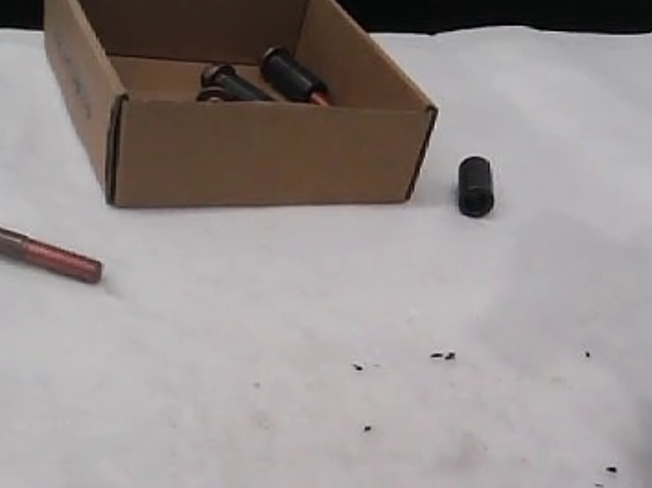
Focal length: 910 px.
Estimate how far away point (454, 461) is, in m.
0.318
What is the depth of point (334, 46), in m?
0.496
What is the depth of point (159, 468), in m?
0.285
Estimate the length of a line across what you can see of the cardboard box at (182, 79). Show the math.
Actual span: about 16.8 cm
Endpoints: (58, 79), (407, 79)
Span in pixels = 407 - 58 = 349 px
